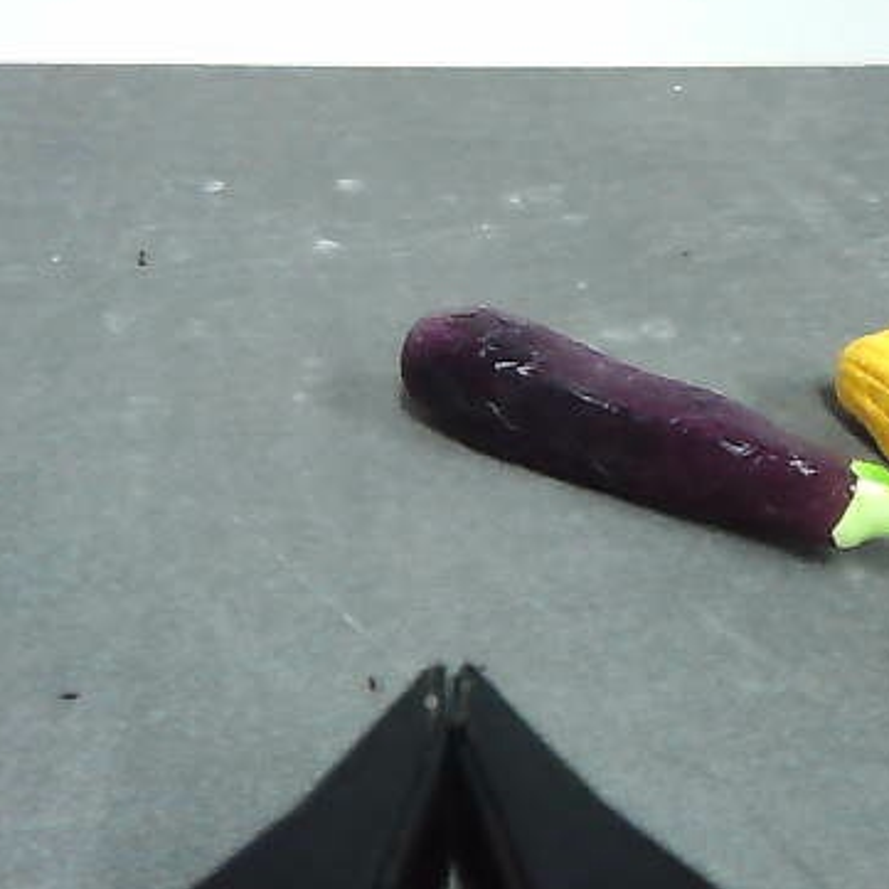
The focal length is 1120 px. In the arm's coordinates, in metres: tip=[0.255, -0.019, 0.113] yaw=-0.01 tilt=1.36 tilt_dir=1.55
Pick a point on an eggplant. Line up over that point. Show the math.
Eggplant: at (631, 427)
Going straight down, the gripper lands: below the image
Offset right in the image ≈ 0.056 m
Offset up in the image ≈ 0.187 m
Image right, in the arm's axes = (cos(yaw), sin(yaw)) = (cos(-0.01), sin(-0.01)) = (1.000, -0.010)
Image up, in the arm's axes = (-sin(yaw), cos(yaw)) = (0.010, 1.000)
Move = offset right · image right + offset up · image up = 0.056 · (1.000, -0.010) + 0.187 · (0.010, 1.000) = (0.058, 0.186) m
New position = tip + move = (0.255, -0.019) + (0.058, 0.186) = (0.313, 0.167) m
Distance to move = √(0.058² + 0.186²) = 0.195 m
Lined up to begin with (within 0.02 m)? 0.195 ≥ 0.02, so no
